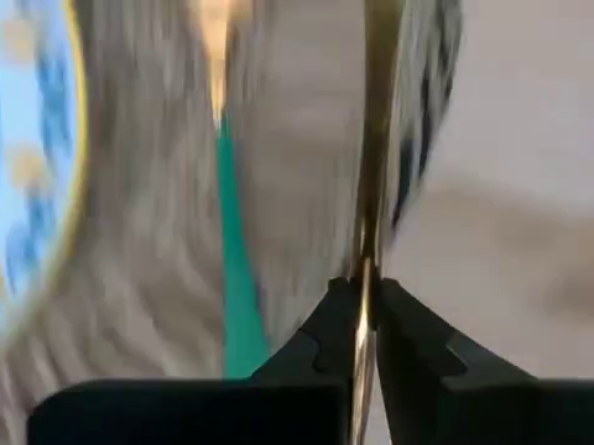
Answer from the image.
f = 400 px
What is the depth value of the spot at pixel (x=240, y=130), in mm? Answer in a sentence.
The spot at pixel (x=240, y=130) is at a depth of 138 mm.
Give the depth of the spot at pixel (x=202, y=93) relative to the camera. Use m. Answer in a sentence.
From the lens, the spot at pixel (x=202, y=93) is about 0.135 m away.
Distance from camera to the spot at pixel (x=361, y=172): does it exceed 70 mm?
yes
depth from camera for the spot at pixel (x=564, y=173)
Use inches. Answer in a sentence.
Relative to the camera, the spot at pixel (x=564, y=173) sits at a depth of 5.5 in.
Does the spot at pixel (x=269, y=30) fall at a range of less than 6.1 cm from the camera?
no
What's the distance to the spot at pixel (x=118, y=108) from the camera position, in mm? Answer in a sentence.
The spot at pixel (x=118, y=108) lies at roughly 133 mm from the camera.
